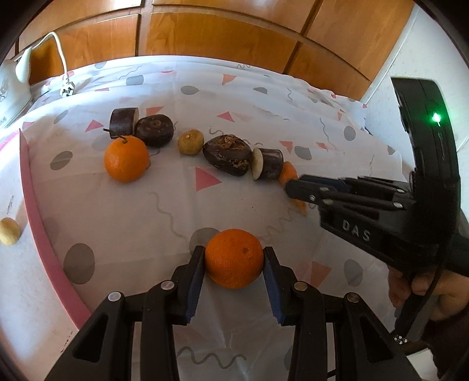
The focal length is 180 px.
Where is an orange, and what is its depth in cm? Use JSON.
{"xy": [234, 258], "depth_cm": 9.6}
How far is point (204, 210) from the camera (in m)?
0.142
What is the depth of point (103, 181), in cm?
12.8
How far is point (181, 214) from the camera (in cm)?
13.5
